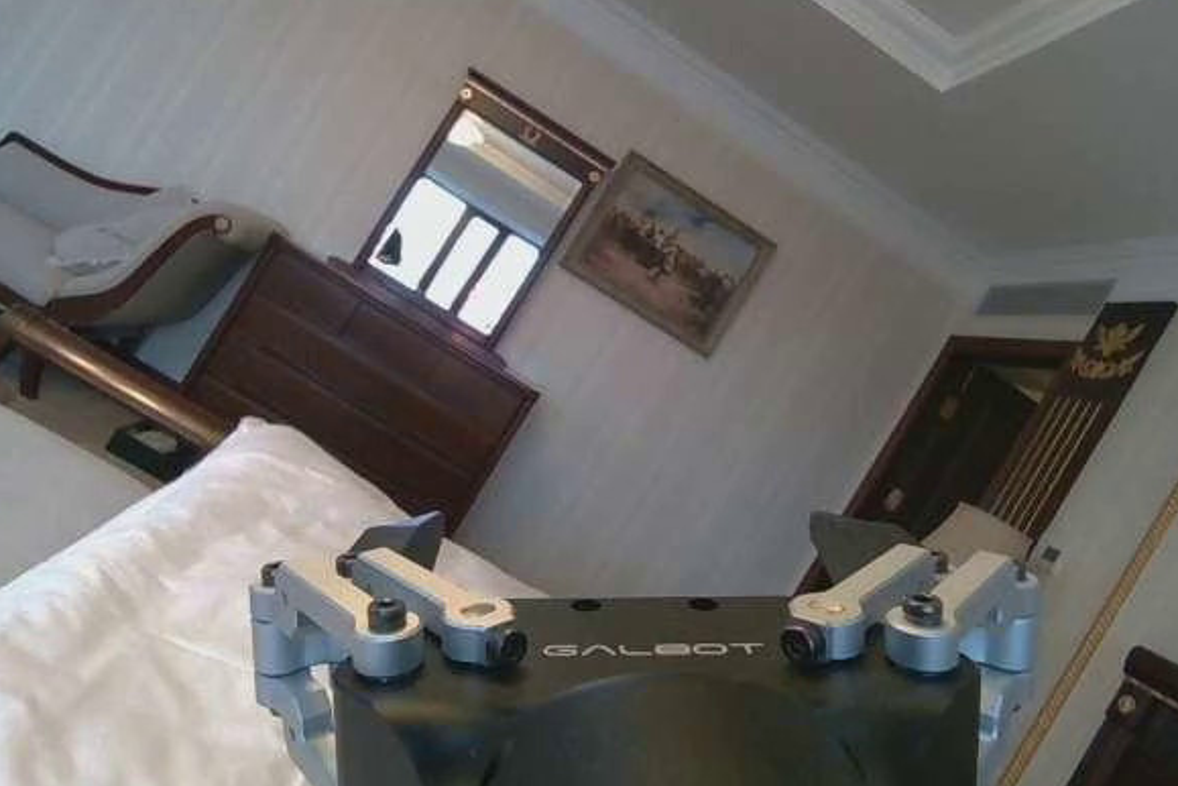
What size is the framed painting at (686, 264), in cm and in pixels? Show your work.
Actual size: about 77.5 cm
Edge pixels: (597, 208), (743, 300)
Apparent size = sqrt((743 - 597)^2 + (300 - 208)^2) = 173 px
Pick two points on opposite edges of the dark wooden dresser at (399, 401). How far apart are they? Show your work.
Actual size: about 111.5 cm
Edge pixels: (229, 313), (500, 453)
Apparent size = sqrt((500 - 229)^2 + (453 - 313)^2) = 305 px
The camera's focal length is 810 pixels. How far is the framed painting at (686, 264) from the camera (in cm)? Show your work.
Distance from the camera = focal length * actual size / apparent size = 810 * 77.5 / 173 = 362.9 cm
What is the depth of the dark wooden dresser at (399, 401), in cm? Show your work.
Distance from the camera = focal length * actual size / apparent size = 810 * 111.5 / 305 = 296.1 cm
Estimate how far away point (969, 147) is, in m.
2.931
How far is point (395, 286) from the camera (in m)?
3.393
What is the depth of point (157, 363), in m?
3.281
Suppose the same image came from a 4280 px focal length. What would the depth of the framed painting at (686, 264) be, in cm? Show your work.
Distance from the camera = focal length * actual size / apparent size = 4280 * 77.5 / 173 = 1917.3 cm
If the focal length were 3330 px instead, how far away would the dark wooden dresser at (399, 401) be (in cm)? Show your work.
Distance from the camera = focal length * actual size / apparent size = 3330 * 111.5 / 305 = 1217.4 cm
